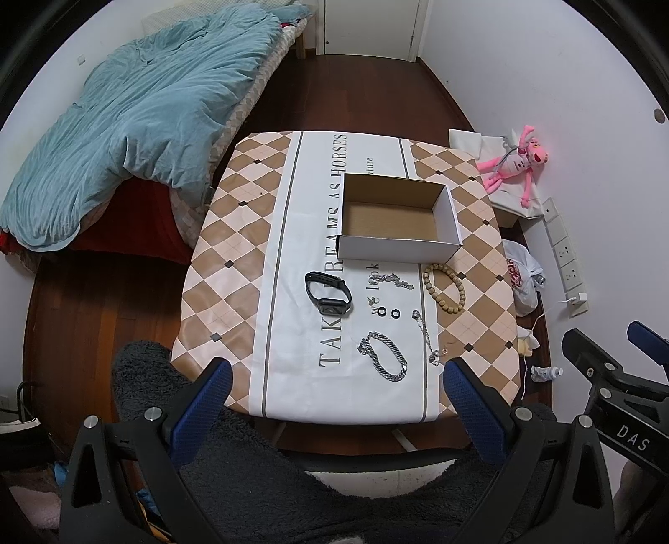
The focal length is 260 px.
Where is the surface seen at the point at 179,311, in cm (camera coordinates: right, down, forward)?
(-56.8, 9.6, 80.1)

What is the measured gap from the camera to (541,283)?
2.301 ft

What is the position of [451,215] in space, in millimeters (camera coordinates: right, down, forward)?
(178, -107, 360)

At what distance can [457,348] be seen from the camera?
0.352 m

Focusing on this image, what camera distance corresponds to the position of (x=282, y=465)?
0.271 meters

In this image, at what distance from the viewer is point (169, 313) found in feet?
2.604

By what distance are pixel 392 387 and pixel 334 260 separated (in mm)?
209

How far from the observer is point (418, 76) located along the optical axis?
1541 millimetres

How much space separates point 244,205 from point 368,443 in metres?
0.713

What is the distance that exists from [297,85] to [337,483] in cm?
202.0

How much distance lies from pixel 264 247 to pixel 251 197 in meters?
0.116

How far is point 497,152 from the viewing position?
2.803 ft

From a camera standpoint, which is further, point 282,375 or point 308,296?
point 308,296

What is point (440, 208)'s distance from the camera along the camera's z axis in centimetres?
40.4

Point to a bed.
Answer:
(138, 113)

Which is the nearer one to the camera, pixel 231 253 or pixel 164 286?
pixel 231 253

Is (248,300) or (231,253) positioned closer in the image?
(248,300)

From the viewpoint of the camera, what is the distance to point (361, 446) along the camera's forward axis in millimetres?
660
